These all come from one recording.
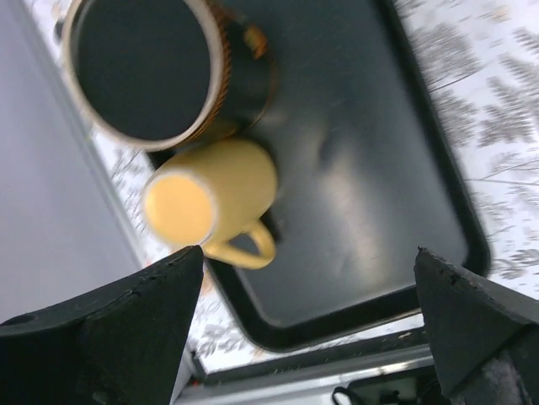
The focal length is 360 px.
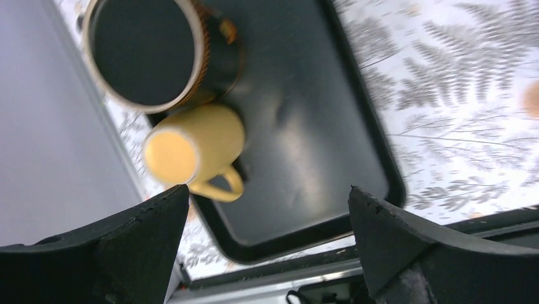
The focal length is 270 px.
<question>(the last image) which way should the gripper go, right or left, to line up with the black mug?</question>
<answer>Left</answer>
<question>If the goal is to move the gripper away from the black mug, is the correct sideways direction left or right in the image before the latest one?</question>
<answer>Right</answer>
